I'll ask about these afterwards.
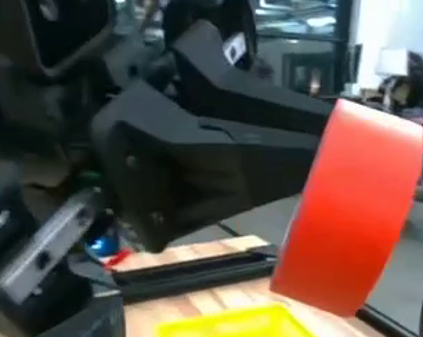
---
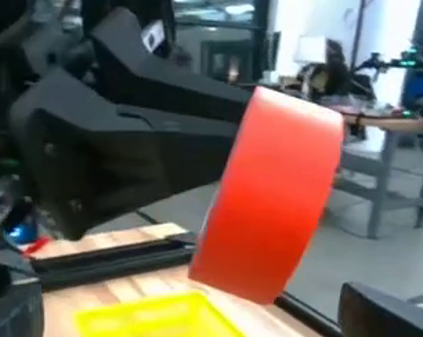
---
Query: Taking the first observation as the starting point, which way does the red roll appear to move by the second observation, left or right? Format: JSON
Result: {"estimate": "left"}
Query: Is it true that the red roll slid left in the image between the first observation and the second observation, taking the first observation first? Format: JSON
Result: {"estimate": "yes"}
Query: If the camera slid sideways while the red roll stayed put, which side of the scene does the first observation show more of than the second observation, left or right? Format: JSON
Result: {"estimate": "left"}
